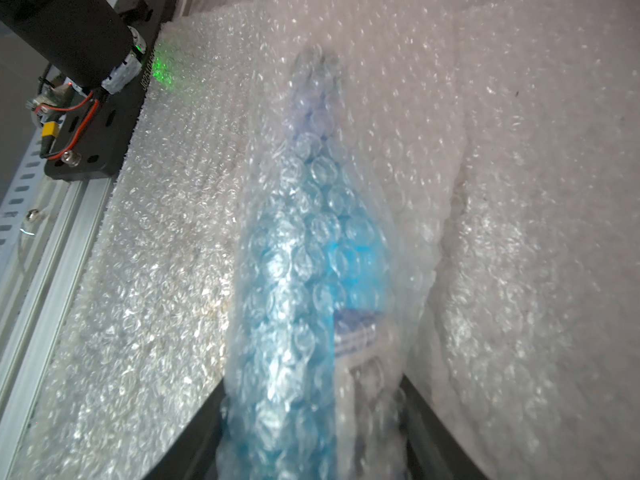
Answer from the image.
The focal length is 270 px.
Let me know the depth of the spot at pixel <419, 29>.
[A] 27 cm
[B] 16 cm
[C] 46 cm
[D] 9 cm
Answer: B
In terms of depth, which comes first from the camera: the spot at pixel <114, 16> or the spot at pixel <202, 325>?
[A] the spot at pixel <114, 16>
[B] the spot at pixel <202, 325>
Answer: B
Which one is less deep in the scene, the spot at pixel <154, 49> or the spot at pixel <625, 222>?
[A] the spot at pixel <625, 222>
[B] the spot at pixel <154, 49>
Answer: A
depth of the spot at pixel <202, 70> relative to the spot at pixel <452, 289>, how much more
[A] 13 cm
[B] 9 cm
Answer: B
